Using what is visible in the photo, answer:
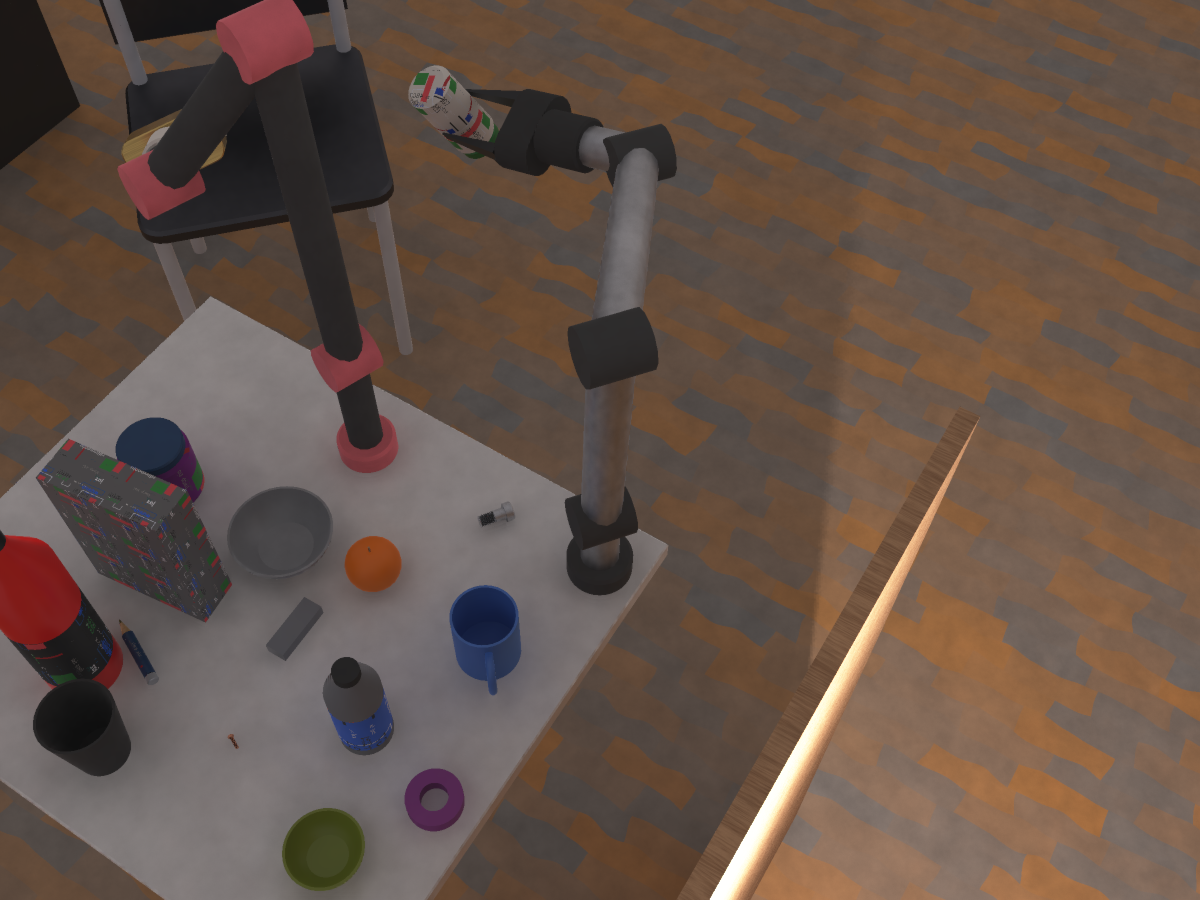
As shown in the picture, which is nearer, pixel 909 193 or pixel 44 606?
pixel 44 606

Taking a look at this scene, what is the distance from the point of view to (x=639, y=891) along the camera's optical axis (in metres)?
2.030

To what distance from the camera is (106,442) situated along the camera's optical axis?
5.542ft

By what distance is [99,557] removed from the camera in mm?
1527

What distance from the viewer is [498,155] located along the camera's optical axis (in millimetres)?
1551

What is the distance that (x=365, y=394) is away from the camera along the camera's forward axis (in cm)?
156.0

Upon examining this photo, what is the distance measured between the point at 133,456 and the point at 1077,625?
1.638m

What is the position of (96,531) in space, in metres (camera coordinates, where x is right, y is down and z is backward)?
(-0.572, 0.093, -1.453)

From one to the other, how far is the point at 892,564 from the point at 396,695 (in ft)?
2.240

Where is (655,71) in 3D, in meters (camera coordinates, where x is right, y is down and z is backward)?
(0.135, -0.917, -3.101)

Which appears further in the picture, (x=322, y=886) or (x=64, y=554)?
(x=64, y=554)

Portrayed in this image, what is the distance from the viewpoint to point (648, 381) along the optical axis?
8.482 ft

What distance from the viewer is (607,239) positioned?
1324 mm

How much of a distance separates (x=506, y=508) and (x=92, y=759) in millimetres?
554

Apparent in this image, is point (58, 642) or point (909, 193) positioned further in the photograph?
point (909, 193)

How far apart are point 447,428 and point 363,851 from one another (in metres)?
0.574

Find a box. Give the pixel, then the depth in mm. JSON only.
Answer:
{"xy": [136, 529], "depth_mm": 1385}

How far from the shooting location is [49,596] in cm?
131.8
